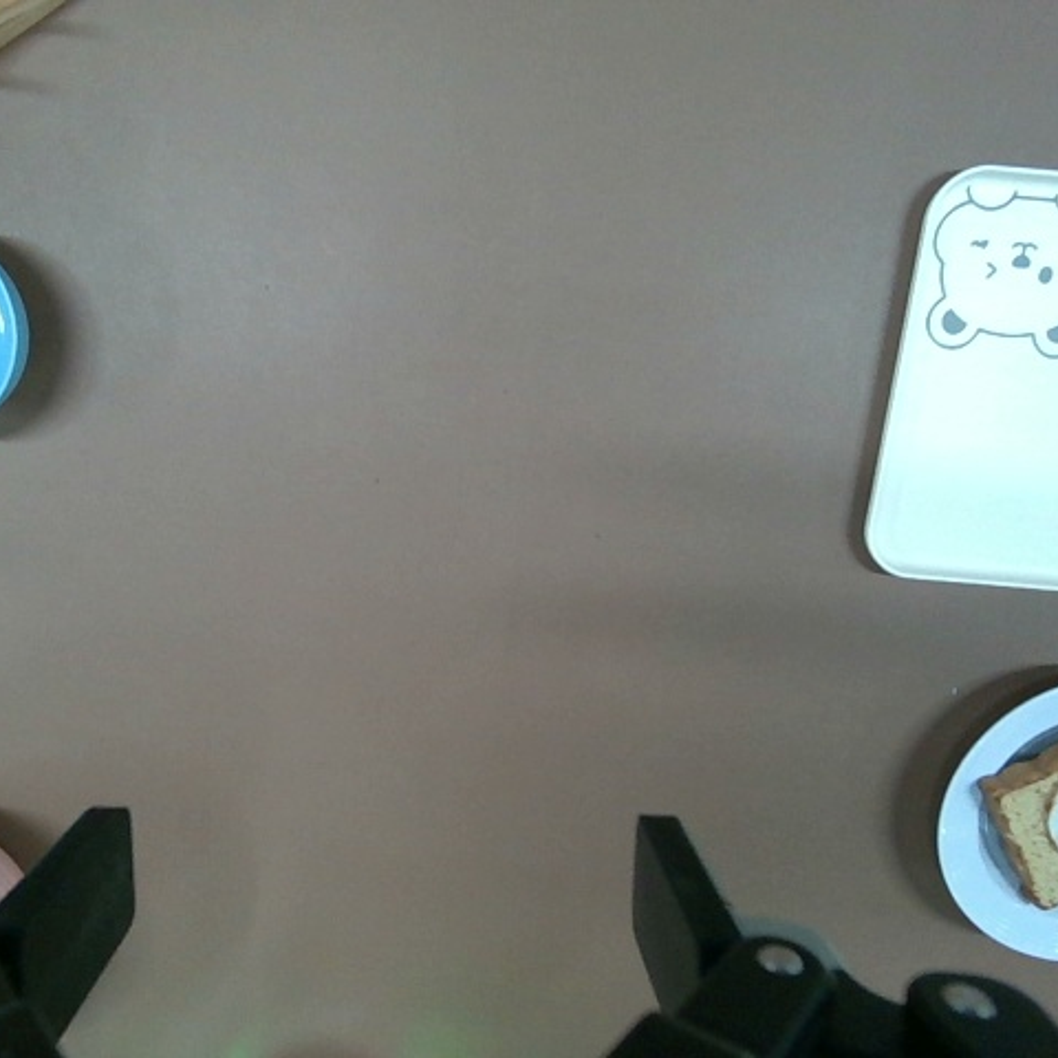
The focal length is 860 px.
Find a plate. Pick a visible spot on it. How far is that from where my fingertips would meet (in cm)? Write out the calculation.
Where the fingertips would meet: pixel (385, 861), depth ≈ 16.4 cm
Plate: pixel (1008, 468), depth ≈ 57.3 cm
Forward = object depth − fingertip depth = 57.3 − 16.4 = 40.9 cm
Right of the fingertips ≈ 39.6 cm
Down from the fingertips ≈ -11.0 cm
Straight-line distance = √(forward² + right² + down²) = √(40.9² + 39.6² + (-11.0)²) = 58.0 cm
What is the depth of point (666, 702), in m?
0.616
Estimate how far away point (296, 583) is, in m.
0.605
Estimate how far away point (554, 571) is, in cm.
59.8
